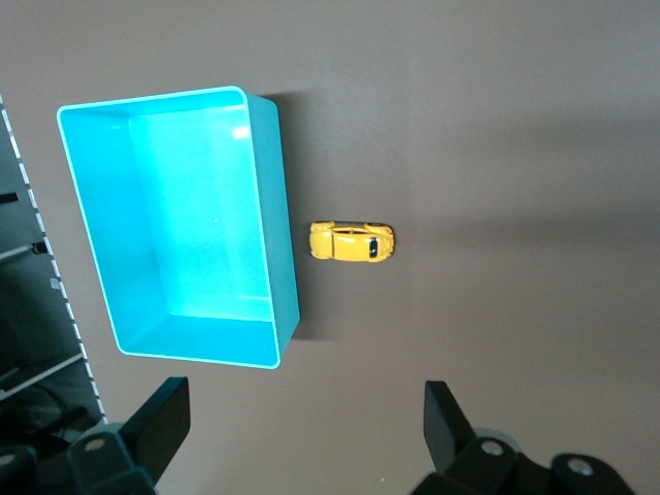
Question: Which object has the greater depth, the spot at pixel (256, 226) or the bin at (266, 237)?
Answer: The spot at pixel (256, 226).

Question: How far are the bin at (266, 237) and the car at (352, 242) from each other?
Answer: 10.5 cm.

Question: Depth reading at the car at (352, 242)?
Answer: 48.8 cm.

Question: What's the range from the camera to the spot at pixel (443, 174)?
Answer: 46.3 cm.

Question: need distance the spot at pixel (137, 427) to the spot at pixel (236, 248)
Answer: 46.1 cm.

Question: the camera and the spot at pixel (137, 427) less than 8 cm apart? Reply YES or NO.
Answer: NO.

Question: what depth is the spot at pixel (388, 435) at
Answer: 59.7 cm.

